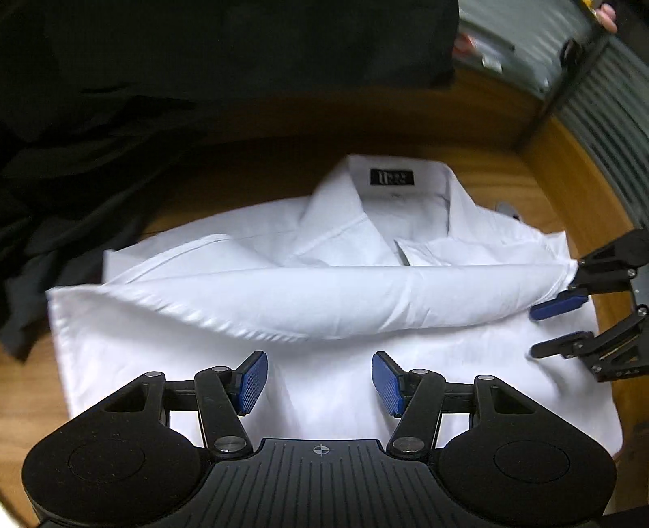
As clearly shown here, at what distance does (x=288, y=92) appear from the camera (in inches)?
6.57

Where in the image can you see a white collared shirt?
[324, 309]

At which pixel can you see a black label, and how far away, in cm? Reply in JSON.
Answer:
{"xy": [392, 176], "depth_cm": 29.4}

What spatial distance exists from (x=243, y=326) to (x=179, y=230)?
12.1 centimetres

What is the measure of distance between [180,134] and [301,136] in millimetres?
148

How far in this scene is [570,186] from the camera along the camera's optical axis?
1.217 feet

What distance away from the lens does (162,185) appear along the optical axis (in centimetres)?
23.9

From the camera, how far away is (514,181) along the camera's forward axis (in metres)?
0.389

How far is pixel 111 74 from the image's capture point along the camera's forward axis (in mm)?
114

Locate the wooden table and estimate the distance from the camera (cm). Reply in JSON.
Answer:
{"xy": [548, 183], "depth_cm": 41.1}

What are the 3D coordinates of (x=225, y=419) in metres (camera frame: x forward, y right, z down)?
(0.070, -0.025, 0.035)

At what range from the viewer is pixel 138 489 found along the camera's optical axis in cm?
4.2

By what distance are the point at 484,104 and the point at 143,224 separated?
1.444 feet

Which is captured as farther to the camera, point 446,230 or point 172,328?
point 446,230

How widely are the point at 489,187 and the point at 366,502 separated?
0.422 m

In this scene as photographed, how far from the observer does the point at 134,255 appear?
0.194 meters

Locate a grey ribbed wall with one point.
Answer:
(607, 122)

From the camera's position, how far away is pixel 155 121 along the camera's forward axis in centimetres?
17.1

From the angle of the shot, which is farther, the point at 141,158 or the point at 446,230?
the point at 446,230

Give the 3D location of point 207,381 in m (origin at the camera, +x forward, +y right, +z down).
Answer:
(0.089, -0.036, 0.031)

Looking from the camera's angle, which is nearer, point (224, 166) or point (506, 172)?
point (224, 166)
